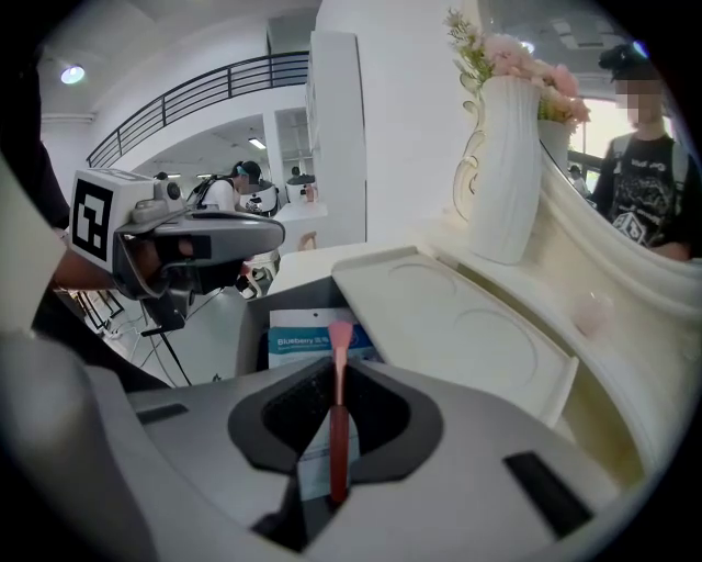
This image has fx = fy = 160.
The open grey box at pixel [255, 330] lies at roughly 18.2 cm from the camera.
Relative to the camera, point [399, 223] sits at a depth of 60.5 cm.
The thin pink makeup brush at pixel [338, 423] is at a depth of 8.9 cm.
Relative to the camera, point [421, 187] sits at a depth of 41.5 cm.
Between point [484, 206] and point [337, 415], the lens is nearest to point [337, 415].
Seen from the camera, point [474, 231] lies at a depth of 19.0 cm.
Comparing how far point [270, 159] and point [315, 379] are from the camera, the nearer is point [315, 379].
